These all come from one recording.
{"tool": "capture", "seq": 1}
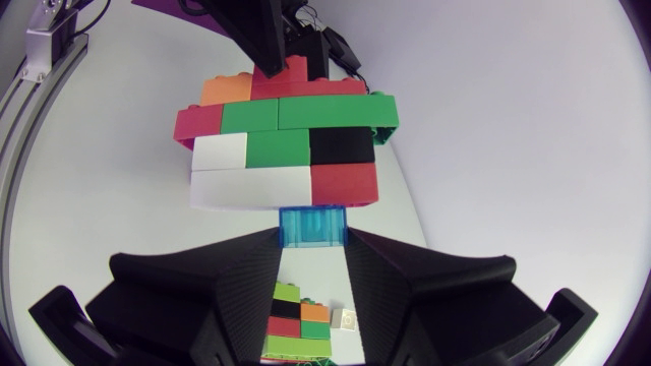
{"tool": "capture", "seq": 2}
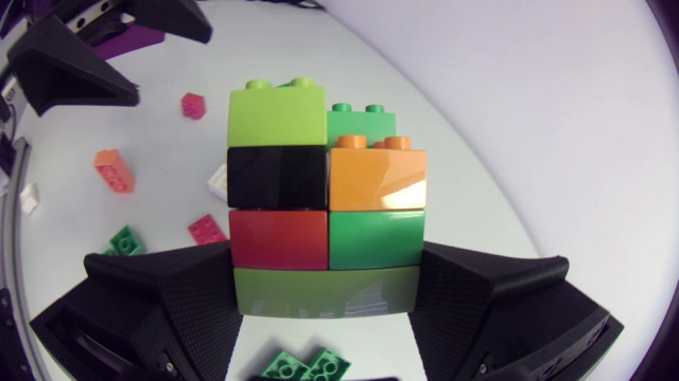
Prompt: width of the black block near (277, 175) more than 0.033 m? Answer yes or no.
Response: No

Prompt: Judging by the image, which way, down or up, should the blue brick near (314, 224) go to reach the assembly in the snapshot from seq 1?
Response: Up

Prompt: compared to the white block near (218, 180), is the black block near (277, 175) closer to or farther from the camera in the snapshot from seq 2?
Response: Closer

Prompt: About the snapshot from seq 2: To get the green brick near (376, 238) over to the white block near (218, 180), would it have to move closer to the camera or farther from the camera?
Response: Farther

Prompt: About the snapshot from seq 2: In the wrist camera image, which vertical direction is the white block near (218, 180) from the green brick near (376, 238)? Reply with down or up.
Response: Up

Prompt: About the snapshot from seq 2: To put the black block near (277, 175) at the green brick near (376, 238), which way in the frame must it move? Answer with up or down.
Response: Down

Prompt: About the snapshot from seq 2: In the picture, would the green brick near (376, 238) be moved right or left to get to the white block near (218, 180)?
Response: Left

